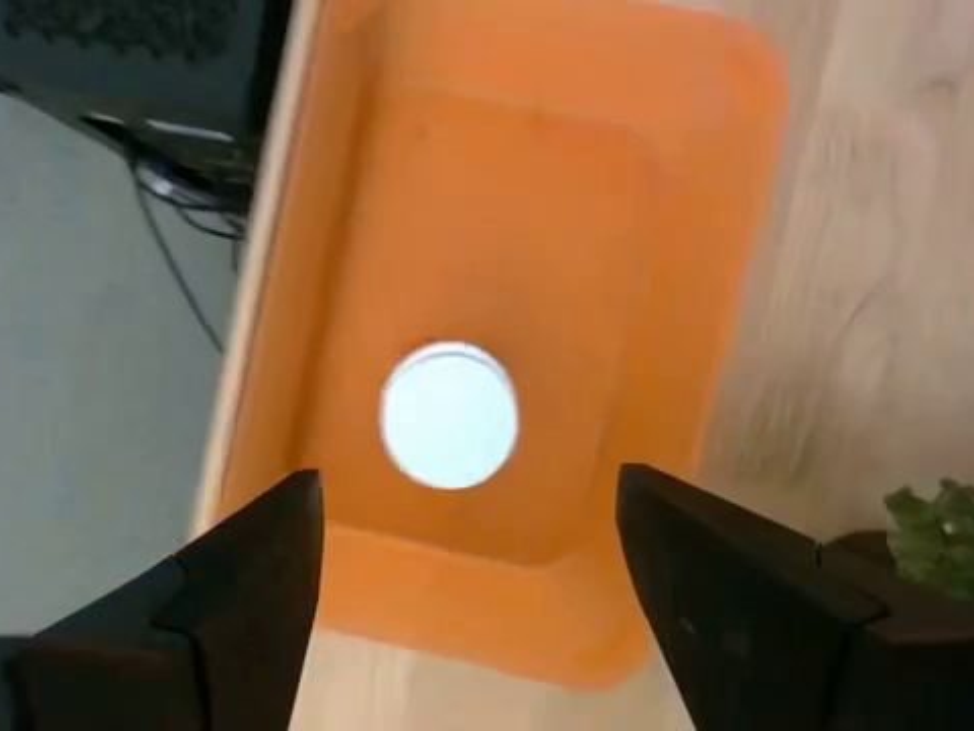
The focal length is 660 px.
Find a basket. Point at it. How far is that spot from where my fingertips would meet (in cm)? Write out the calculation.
Where the fingertips would meet: at (466, 488), depth ≈ 11.0 cm
Basket: at (705, 264), depth ≈ 19.4 cm
Forward = object depth - fingertip depth = 19.4 - 11.0 = 8.4 cm
Right of the fingertips ≈ 7.9 cm
Down from the fingertips ≈ -5.1 cm
Straight-line distance = √(forward² + right² + down²) = √(8.4² + 7.9² + (-5.1)²) = 12.6 cm
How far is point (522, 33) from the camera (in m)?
0.21
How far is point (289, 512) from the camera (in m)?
0.09
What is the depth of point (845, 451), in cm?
23.6
